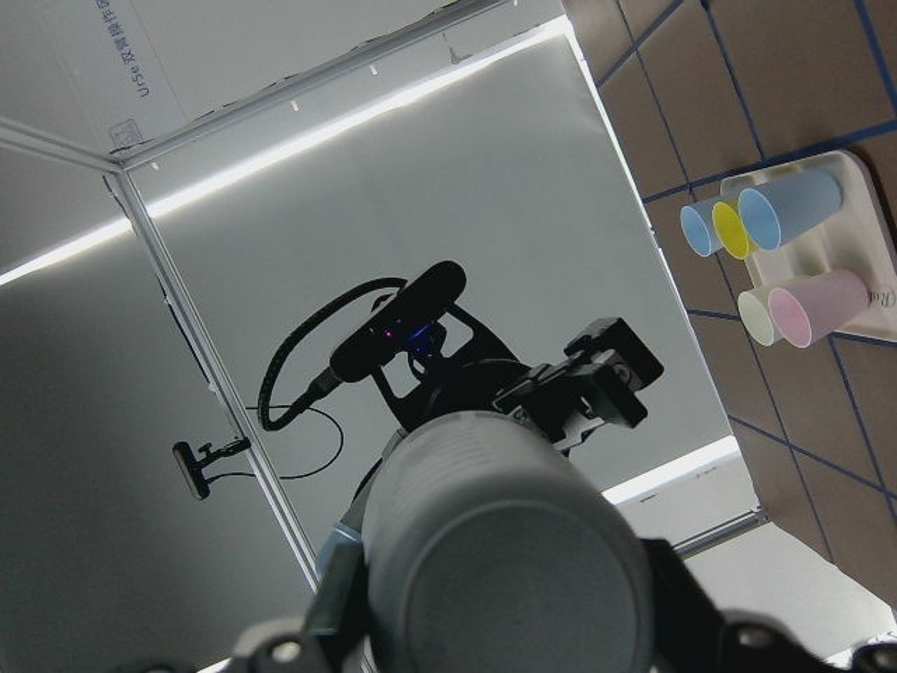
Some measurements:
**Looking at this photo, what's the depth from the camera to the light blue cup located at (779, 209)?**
Close to 70 cm.

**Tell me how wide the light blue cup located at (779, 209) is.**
6 cm wide.

